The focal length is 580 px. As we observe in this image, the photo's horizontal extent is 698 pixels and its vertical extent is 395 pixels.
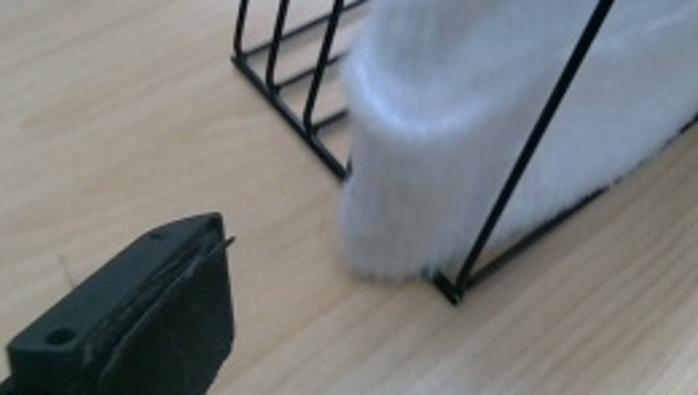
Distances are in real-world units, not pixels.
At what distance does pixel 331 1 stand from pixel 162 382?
26.1 cm

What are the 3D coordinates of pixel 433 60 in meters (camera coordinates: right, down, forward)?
(0.021, -0.033, 0.141)

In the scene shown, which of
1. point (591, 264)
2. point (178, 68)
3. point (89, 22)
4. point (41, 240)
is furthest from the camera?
point (89, 22)

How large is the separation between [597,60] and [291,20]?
0.570 ft

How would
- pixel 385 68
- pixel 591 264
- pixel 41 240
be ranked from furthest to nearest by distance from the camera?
pixel 41 240, pixel 591 264, pixel 385 68

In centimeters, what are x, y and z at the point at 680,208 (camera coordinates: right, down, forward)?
(12.2, 0.4, 20.1)

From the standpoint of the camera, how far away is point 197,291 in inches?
3.27

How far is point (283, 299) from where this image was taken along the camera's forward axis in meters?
0.201

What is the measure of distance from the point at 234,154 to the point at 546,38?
140 mm

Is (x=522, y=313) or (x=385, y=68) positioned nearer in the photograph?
(x=385, y=68)

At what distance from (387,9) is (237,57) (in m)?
0.151

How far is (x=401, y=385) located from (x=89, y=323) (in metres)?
0.127

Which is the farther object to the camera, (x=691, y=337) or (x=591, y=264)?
(x=591, y=264)

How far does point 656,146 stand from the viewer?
0.211 metres

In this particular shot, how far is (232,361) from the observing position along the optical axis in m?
0.190

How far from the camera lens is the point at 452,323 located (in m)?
0.186

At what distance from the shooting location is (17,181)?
0.250 meters

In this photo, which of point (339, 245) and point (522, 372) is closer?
point (522, 372)

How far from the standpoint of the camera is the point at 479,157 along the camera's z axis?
0.163 meters

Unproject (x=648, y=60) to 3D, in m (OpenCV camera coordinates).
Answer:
(0.095, -0.044, 0.175)

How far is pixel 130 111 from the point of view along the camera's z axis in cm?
26.8

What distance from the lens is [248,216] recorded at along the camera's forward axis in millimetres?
224

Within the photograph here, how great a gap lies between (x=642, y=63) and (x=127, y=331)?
16.9 centimetres
